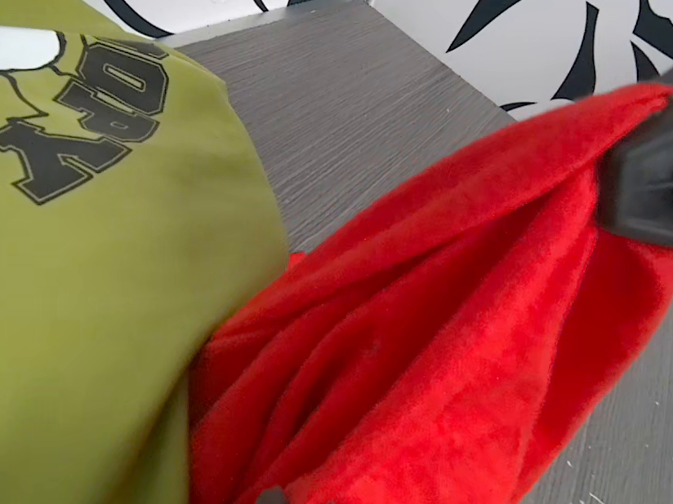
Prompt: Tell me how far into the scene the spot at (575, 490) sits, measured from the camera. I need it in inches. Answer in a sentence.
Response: The spot at (575, 490) is at a depth of 14.2 in.

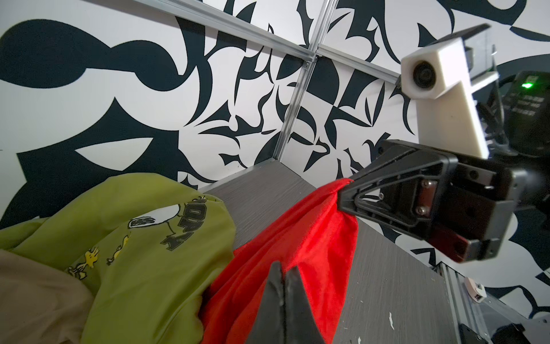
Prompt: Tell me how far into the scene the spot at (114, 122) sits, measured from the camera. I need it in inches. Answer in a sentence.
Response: The spot at (114, 122) is at a depth of 13.8 in.

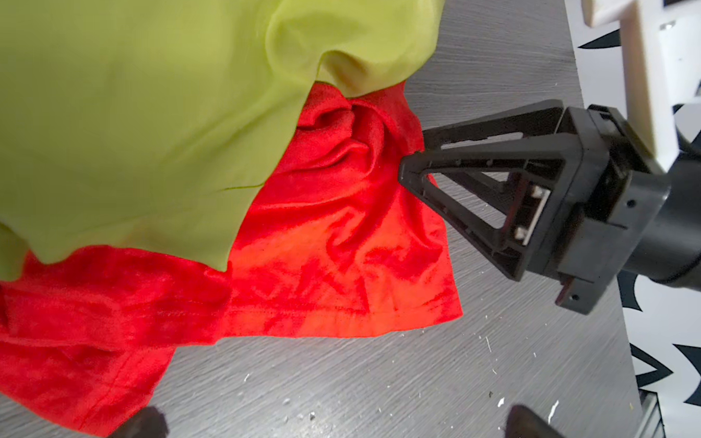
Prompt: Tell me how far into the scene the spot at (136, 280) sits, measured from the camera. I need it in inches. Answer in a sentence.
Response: The spot at (136, 280) is at a depth of 6.0 in.

